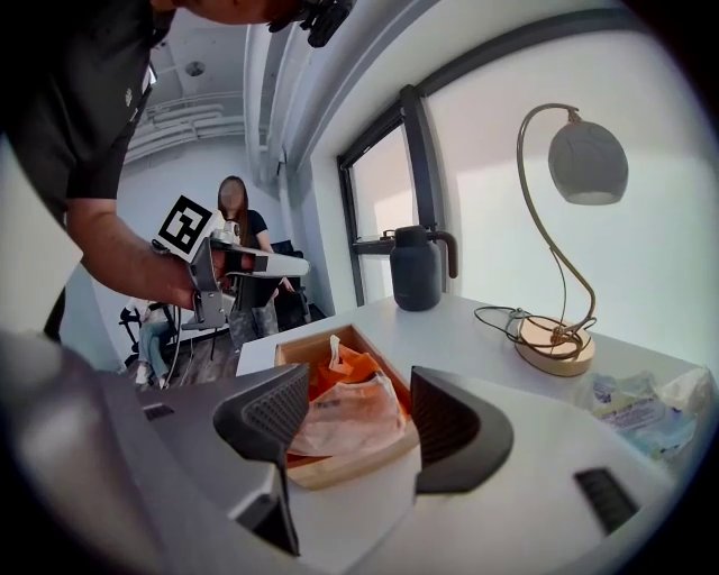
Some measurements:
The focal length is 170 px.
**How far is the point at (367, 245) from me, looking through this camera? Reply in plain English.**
Along the camera's viewing axis, the point at (367, 245) is 1367 mm out.

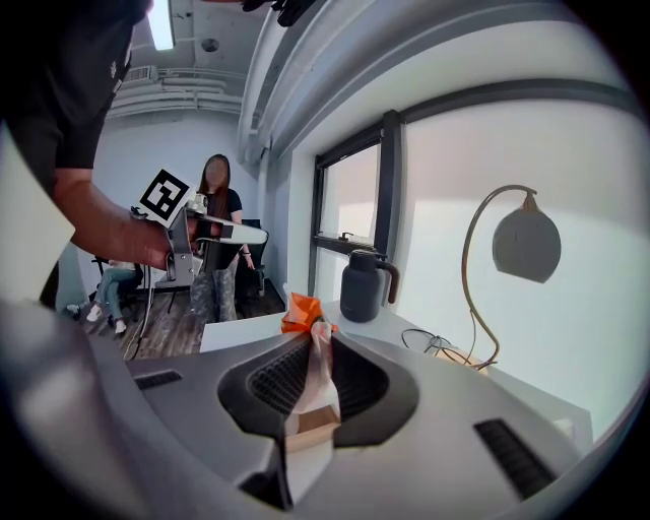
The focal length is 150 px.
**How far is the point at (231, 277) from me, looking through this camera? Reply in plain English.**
Along the camera's viewing axis, the point at (231, 277) is 1090 mm out.

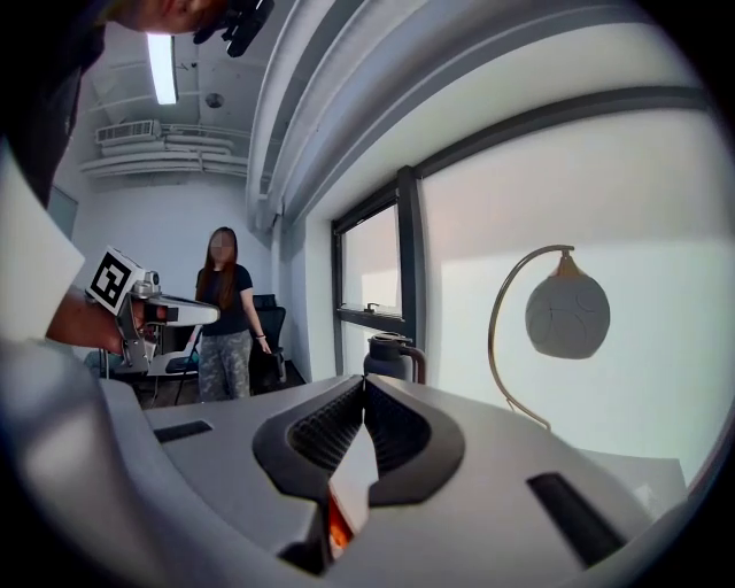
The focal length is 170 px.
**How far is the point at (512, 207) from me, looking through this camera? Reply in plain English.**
Along the camera's viewing axis, the point at (512, 207) is 522 mm out.

